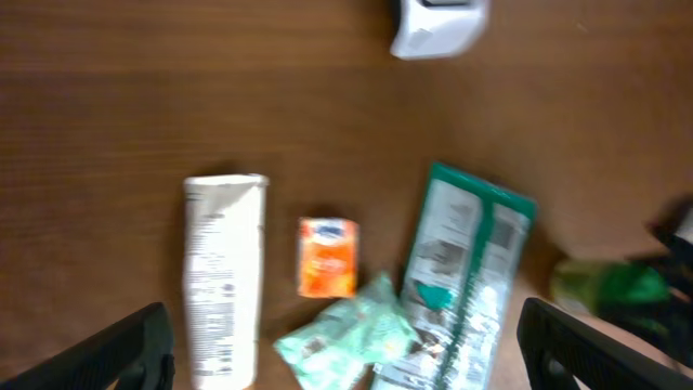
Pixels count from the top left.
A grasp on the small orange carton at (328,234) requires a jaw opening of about 5.6 cm.
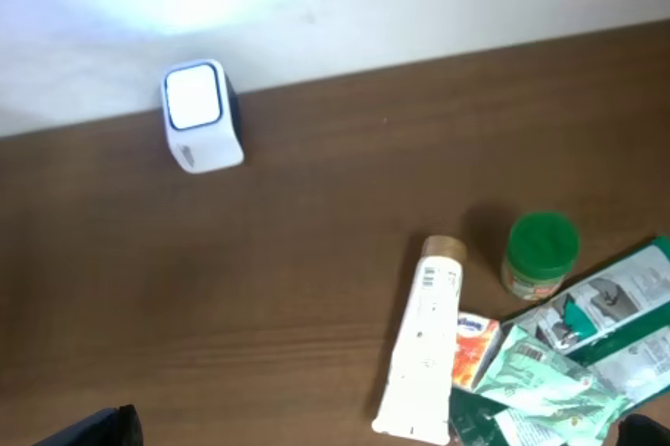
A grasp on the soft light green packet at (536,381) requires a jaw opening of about 6.6 cm.
